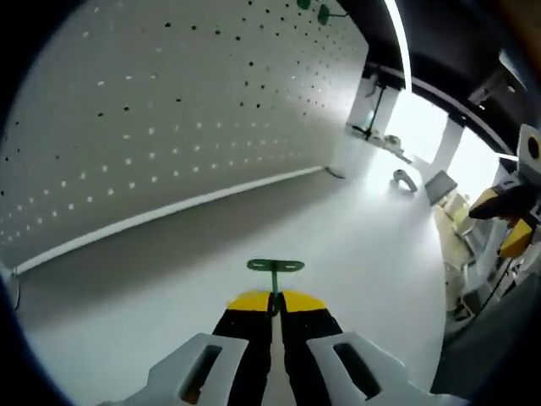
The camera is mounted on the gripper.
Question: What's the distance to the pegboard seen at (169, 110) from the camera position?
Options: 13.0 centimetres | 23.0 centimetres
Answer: 13.0 centimetres

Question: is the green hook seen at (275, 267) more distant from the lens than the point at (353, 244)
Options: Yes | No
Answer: No

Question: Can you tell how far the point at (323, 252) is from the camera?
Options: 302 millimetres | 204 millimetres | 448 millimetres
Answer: 204 millimetres

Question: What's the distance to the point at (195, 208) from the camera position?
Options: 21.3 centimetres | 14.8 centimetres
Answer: 21.3 centimetres

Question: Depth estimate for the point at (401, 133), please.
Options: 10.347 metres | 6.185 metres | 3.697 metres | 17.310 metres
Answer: 3.697 metres

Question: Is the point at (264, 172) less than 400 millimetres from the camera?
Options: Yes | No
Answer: Yes

